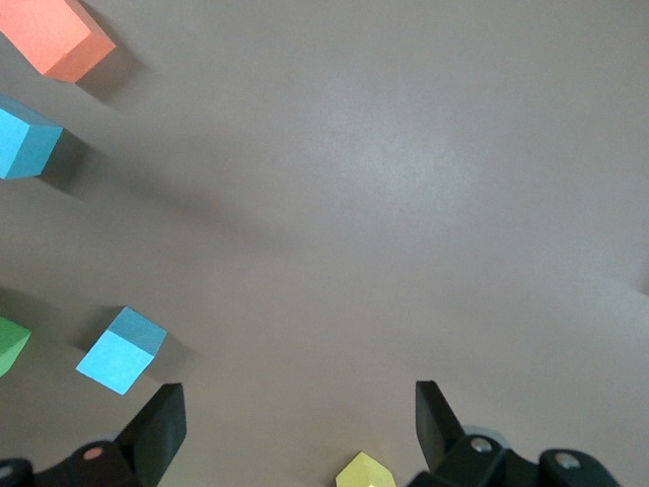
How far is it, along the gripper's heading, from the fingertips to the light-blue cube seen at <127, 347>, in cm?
About 25.5cm
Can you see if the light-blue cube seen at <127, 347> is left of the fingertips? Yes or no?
Yes
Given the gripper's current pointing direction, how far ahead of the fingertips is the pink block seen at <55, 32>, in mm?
About 205mm
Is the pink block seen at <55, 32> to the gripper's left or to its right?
Left
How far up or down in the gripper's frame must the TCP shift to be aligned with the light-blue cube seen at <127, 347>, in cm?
Down: 8.2cm
